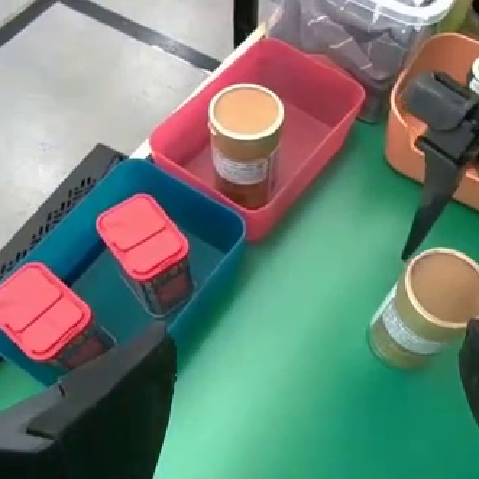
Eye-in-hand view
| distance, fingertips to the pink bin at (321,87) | 0.428 meters |
